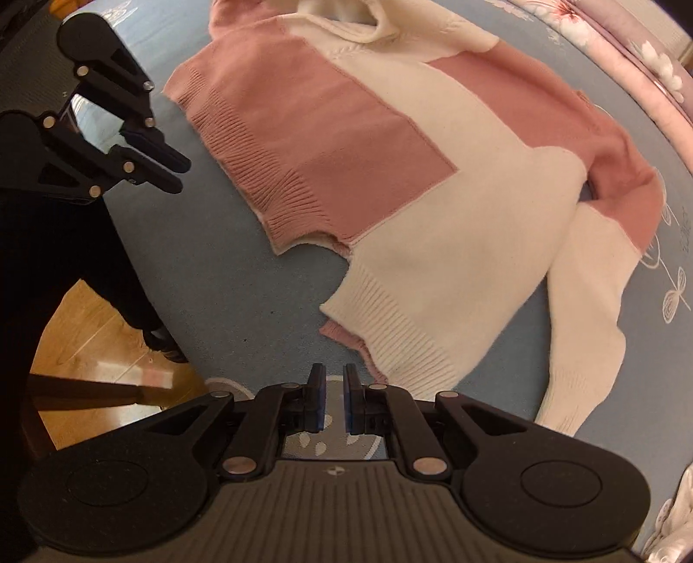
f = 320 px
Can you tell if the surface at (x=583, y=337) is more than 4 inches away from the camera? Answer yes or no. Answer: yes
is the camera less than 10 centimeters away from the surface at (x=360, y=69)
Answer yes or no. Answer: no
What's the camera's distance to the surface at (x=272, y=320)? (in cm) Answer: Looks like 16.8 centimeters.
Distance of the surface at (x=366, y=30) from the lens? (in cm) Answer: The surface at (x=366, y=30) sits about 25.9 centimeters away.
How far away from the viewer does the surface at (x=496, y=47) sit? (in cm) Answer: Roughly 26.2 centimeters from the viewpoint.
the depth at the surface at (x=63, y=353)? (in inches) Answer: It's 28.7 inches away.
